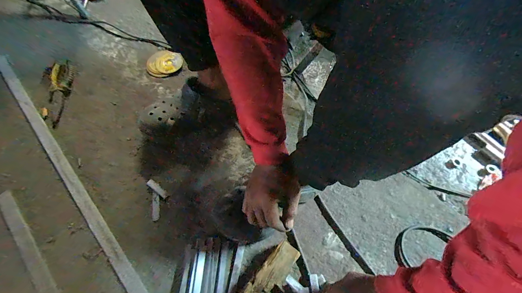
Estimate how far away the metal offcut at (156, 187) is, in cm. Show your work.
Edge pixels: (148, 180), (166, 197)
True size: about 5.1 cm
Size in the image = sqrt((166 - 148)^2 + (197 - 180)^2) = 25 px
Focal length: about 250 px
Distance = focal length * true size / size in the image = 250 * 5.1 / 25 = 51.0 cm
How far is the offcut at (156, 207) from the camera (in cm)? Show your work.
Edge pixels: (155, 192), (155, 221)
True size: about 5.8 cm
Size in the image = 221 - 192 = 29 px
Distance = focal length * true size / size in the image = 250 * 5.8 / 29 = 50.0 cm
